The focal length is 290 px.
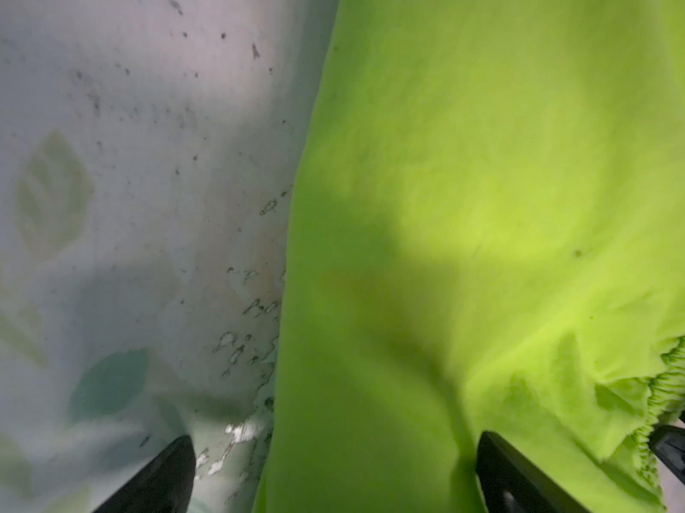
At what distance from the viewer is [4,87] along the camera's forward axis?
0.072 metres

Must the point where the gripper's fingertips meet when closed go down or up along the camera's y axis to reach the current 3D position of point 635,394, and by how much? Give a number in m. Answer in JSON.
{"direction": "down", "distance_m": 0.021}

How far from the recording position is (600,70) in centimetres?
9.4

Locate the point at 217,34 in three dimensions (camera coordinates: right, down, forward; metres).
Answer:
(-0.037, -0.062, 0.090)

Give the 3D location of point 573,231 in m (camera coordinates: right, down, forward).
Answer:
(0.085, -0.008, 0.110)

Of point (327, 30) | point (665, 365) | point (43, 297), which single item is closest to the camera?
point (43, 297)

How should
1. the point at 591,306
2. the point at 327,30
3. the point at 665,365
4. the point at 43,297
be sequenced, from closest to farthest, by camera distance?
the point at 43,297, the point at 327,30, the point at 591,306, the point at 665,365

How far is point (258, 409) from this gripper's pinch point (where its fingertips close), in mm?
32

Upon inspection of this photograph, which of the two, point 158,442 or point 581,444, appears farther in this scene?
point 581,444

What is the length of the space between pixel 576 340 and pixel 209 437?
17.5 centimetres

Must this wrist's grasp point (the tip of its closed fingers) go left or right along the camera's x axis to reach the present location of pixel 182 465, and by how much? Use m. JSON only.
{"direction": "left", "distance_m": 0.044}

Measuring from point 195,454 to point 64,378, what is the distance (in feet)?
0.153

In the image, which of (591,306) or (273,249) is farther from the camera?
(591,306)

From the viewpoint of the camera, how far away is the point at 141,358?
0.290 ft

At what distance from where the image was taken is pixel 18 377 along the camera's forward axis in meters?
0.077

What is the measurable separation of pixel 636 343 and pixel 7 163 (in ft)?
0.896

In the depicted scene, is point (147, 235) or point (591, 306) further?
point (591, 306)

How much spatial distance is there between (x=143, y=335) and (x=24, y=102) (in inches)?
2.52

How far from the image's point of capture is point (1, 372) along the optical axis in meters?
0.075

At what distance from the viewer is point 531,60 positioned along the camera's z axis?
89mm

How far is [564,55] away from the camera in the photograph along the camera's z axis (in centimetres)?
9.1

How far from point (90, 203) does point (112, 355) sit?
4.3 cm

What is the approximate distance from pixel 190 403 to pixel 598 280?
0.173 m

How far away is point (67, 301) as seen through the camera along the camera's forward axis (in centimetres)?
8.0

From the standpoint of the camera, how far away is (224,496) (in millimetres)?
102

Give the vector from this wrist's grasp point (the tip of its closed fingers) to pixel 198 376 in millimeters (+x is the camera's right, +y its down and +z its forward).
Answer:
(-47, -19, 5)

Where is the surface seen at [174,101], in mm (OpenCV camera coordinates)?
(-50, -42, 87)
